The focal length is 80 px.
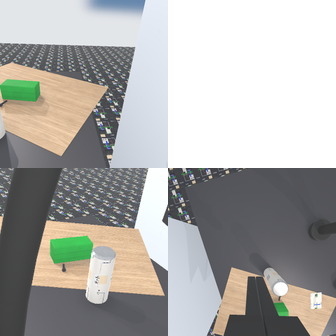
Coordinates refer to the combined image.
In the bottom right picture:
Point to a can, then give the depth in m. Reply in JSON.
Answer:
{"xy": [275, 282], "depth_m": 0.252}

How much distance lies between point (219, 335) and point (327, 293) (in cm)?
184.4

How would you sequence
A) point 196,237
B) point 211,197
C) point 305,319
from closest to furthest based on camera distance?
point 211,197
point 305,319
point 196,237

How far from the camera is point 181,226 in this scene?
601 mm

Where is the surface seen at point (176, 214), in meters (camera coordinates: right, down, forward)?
(-1.101, -0.554, 1.097)

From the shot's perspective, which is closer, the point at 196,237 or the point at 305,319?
the point at 305,319

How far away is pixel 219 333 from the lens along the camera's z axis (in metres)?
0.411

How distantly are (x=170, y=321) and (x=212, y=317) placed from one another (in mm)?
401

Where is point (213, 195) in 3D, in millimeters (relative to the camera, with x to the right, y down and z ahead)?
(-167, -243, 331)

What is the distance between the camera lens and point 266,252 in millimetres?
374

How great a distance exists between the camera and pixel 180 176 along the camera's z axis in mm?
1043

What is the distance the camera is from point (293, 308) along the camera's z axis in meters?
0.416

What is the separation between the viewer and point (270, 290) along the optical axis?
0.397m

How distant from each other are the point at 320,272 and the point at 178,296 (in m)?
0.779

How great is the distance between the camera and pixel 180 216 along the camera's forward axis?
3.625 feet

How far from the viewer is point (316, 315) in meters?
0.428

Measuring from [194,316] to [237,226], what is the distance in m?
0.659

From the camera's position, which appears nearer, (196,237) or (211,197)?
(211,197)

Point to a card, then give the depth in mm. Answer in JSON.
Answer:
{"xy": [316, 300], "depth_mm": 416}
